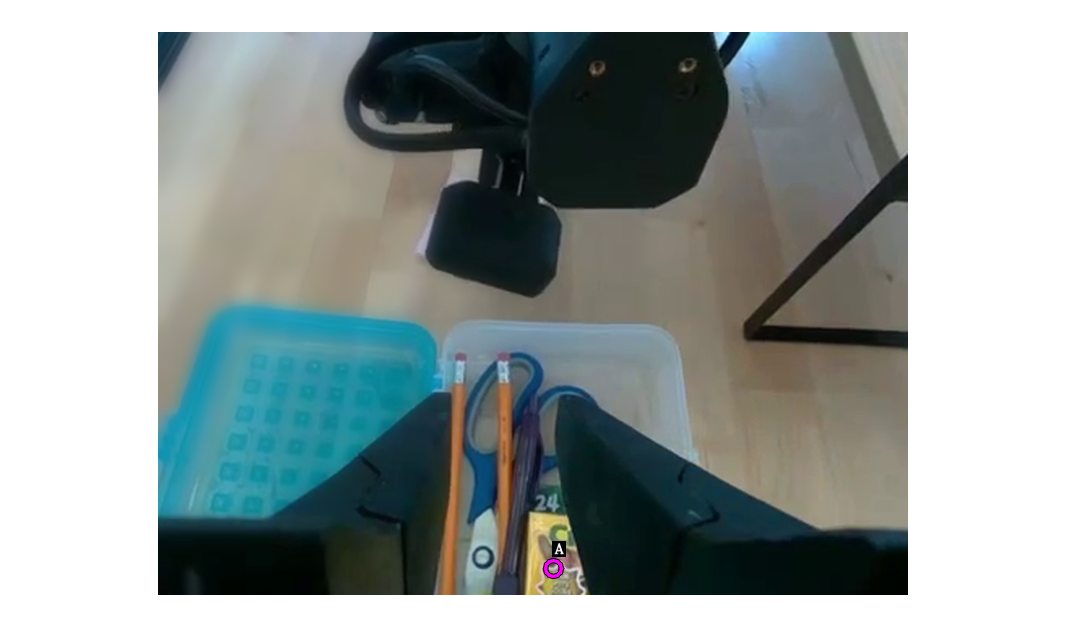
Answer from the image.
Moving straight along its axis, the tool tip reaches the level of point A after 0.094 m.
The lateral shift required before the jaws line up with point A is 0.034 m right.
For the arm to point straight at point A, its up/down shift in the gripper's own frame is 0.131 m down.
